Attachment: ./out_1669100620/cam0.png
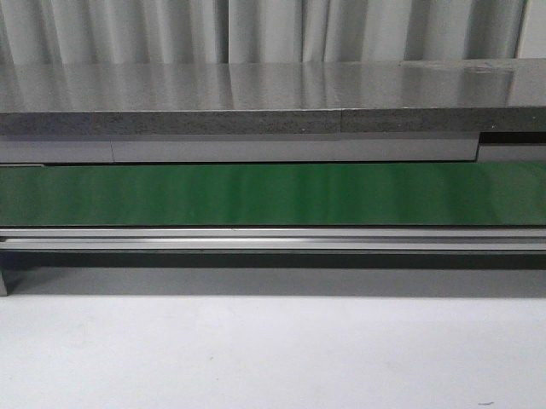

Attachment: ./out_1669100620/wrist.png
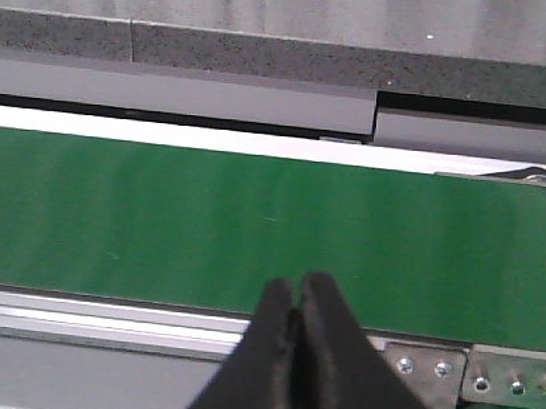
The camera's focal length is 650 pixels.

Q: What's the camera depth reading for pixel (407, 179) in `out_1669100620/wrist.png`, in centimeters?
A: 40.2
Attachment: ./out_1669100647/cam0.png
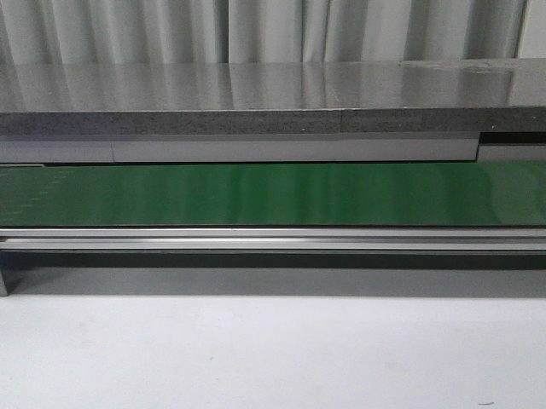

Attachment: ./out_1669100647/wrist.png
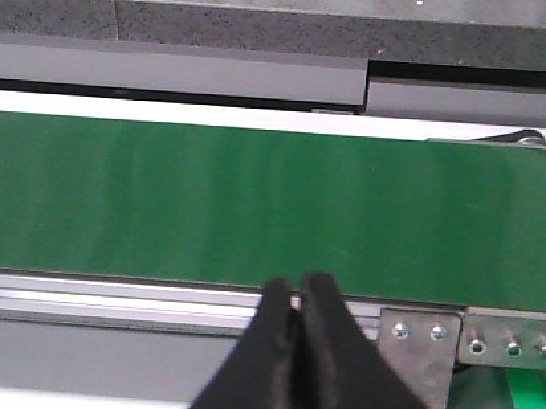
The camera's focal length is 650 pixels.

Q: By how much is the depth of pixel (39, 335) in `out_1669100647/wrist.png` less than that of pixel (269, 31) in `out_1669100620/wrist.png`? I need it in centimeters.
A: 21.5
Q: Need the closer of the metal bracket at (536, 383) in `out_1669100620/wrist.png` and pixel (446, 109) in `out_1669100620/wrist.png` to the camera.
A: metal bracket at (536, 383) in `out_1669100620/wrist.png`
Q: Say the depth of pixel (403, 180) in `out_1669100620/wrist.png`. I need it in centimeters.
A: 40.0
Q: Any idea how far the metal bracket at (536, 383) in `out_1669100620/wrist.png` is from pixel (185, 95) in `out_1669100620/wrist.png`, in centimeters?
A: 43.1
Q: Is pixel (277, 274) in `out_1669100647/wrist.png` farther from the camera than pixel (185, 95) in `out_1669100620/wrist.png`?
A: No
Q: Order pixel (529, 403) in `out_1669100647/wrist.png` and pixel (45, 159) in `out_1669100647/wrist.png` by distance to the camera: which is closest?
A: pixel (529, 403) in `out_1669100647/wrist.png`
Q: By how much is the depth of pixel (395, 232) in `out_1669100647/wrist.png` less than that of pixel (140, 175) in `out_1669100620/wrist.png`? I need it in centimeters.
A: 7.3
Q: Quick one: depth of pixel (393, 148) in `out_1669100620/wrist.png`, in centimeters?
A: 60.7
